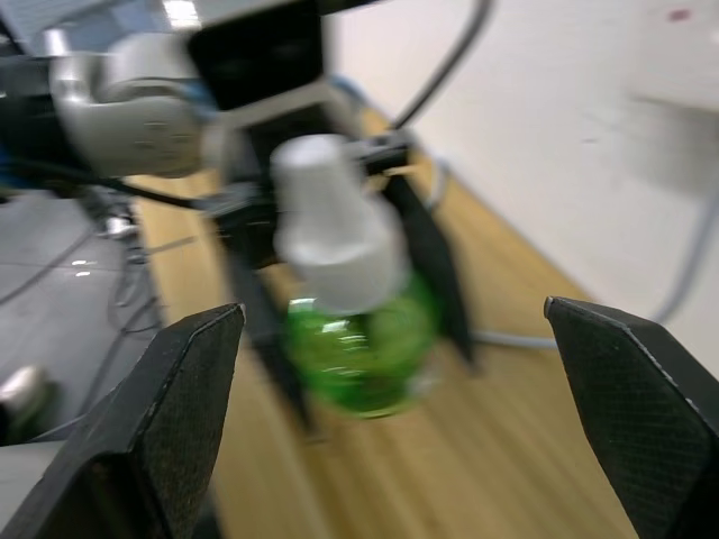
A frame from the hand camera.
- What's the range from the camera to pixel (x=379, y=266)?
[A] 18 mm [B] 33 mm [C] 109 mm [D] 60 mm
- [C]
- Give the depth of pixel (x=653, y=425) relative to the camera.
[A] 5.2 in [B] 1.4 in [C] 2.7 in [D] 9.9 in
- [C]
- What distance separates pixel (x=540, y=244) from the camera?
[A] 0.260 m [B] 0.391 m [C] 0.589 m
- [B]
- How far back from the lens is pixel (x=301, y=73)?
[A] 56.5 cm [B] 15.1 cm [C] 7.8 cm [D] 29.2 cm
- [B]
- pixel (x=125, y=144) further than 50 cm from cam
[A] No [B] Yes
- [A]
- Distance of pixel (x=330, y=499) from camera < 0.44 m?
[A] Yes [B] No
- [A]
